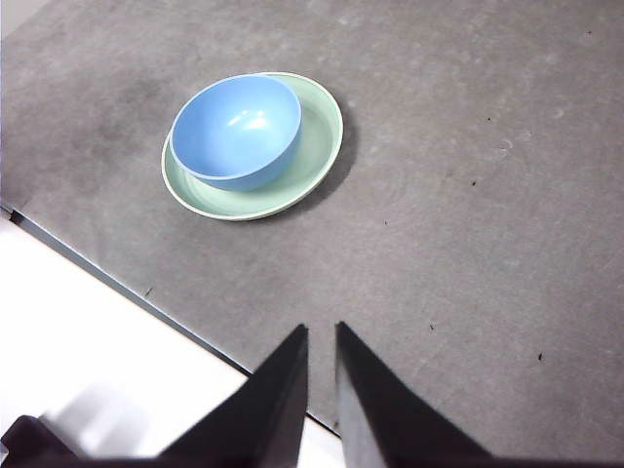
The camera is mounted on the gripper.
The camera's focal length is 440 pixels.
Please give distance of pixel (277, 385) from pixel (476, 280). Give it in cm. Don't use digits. thirty-two centimetres
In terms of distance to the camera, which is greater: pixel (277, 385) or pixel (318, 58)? pixel (318, 58)
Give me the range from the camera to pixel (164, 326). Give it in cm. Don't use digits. forty-one centimetres
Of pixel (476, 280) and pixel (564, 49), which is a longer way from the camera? pixel (564, 49)
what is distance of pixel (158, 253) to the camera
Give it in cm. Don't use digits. forty-five centimetres
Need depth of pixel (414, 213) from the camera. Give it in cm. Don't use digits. forty-two centimetres
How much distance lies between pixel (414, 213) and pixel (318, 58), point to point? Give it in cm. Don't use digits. twenty-six centimetres
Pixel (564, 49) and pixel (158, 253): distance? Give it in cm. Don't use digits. forty-nine centimetres
